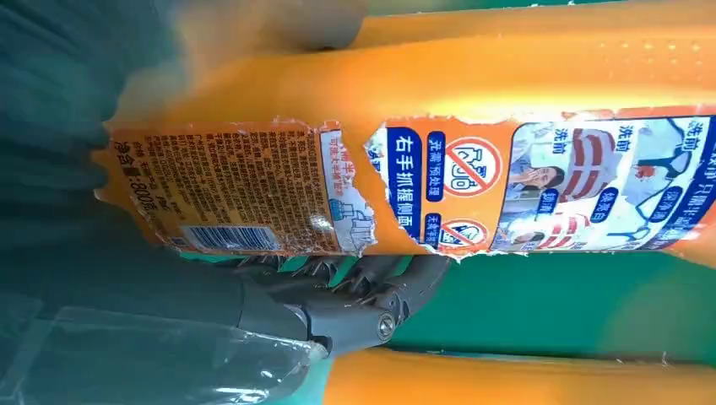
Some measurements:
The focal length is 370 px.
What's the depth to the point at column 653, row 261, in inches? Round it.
7in
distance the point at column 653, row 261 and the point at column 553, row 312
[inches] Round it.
2in
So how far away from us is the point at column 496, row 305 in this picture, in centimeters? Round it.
20cm
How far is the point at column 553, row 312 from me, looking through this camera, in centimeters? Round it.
20cm
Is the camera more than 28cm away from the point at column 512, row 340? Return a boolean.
false
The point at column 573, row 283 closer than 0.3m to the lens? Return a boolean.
true
